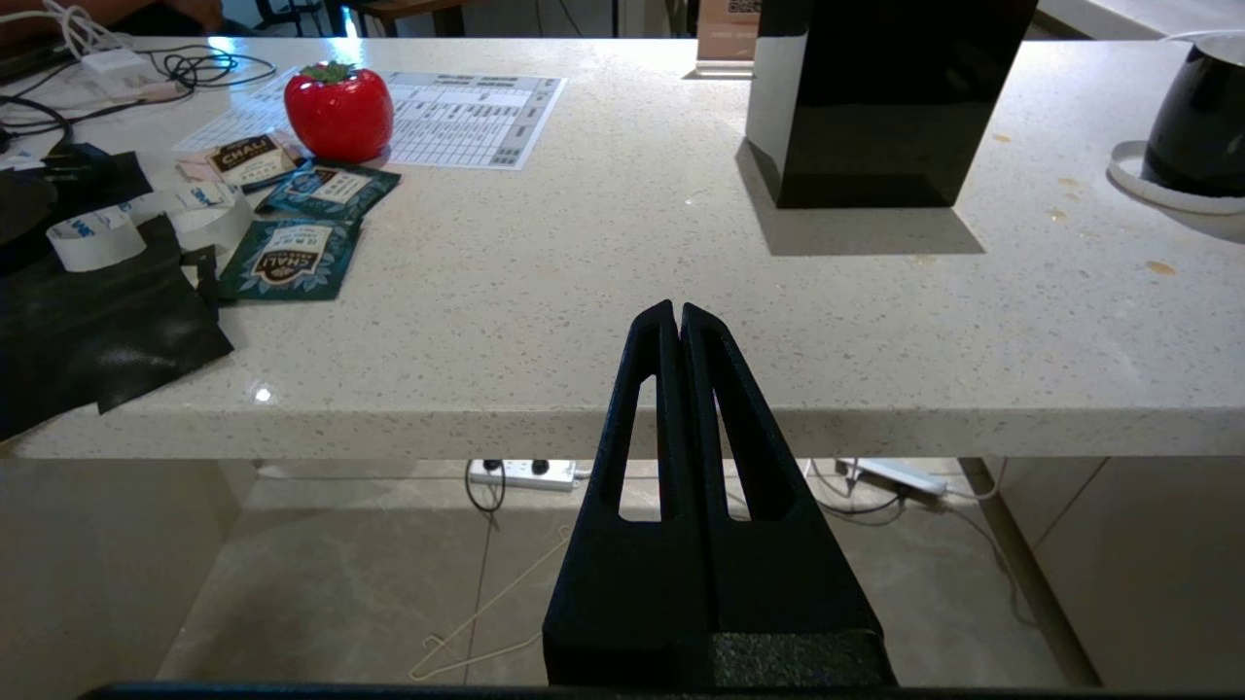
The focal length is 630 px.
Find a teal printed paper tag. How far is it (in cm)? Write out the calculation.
Location: (287, 265)
Endpoints: (230, 260), (349, 260)
Apparent size = 349 - 230 = 119 px
Actual size: about 7.5 cm
Distance from the camera = focal length * actual size / apparent size = 630 * 7.5 / 119 = 39.7 cm
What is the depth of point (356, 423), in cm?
31.8
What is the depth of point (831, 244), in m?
0.43
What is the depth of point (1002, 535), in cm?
122.1
